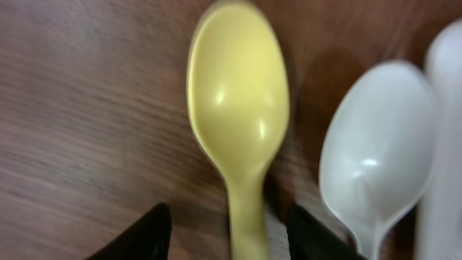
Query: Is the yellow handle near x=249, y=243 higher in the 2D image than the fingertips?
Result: no
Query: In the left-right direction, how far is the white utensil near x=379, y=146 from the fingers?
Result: right 5.2 centimeters
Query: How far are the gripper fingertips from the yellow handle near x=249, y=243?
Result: 1.4 centimeters
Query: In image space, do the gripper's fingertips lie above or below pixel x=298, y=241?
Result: above
